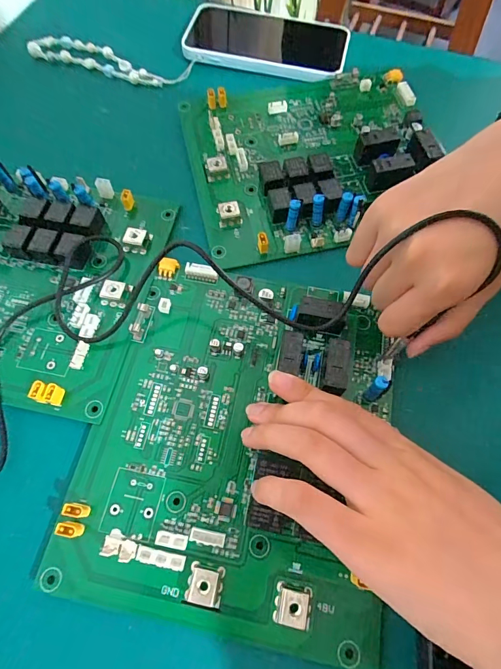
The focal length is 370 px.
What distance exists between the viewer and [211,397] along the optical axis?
23.0 cm

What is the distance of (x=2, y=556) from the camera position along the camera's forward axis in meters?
0.21

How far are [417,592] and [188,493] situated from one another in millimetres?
120

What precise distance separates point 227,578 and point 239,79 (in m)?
0.41

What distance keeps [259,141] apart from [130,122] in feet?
0.48

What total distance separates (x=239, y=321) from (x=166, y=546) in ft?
0.45

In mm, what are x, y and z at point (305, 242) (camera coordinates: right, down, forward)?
(41, -69, 281)

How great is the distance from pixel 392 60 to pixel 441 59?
4.8cm

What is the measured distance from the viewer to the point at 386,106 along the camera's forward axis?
0.33 m

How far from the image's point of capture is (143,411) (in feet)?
0.74

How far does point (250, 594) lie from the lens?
0.625ft

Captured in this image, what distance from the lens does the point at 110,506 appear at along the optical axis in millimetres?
205

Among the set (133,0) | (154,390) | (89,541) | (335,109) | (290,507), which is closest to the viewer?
(290,507)

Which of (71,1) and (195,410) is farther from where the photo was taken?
(71,1)

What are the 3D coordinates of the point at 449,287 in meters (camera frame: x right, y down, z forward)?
(0.096, -0.023, 0.180)

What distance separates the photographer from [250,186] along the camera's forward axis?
11.60 inches

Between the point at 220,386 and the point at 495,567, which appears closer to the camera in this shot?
the point at 495,567

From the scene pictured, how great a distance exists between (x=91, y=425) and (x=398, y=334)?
0.19m

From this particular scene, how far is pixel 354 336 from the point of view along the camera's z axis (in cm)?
24.8

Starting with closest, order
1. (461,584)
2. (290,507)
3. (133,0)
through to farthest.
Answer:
(461,584), (290,507), (133,0)

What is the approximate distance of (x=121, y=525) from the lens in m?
0.20

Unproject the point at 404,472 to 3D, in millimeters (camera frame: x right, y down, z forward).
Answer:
(68, 61, 164)

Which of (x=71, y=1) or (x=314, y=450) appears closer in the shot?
(x=314, y=450)
